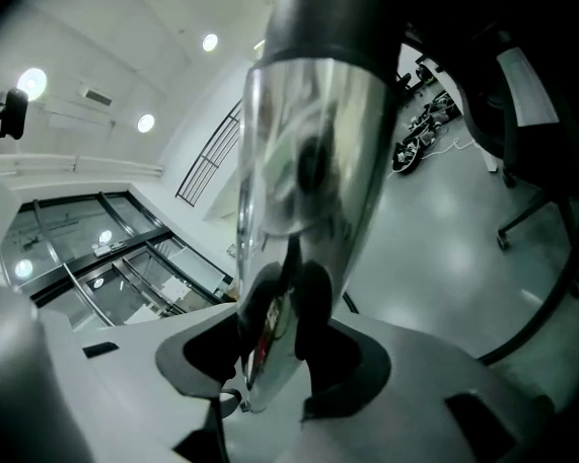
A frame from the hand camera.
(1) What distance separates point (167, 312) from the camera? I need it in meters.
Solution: 1.882 meters
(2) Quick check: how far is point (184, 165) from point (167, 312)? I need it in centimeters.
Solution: 456.4 centimeters
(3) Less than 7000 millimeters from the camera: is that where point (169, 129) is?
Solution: Yes
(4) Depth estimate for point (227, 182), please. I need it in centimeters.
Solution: 452.3 centimeters
